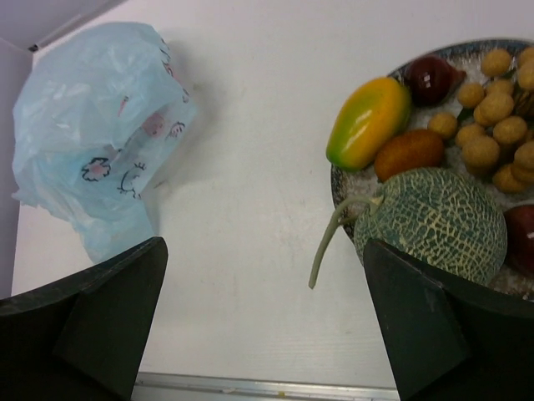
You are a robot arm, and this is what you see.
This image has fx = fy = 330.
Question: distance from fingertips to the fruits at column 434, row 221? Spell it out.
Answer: Seventeen centimetres.

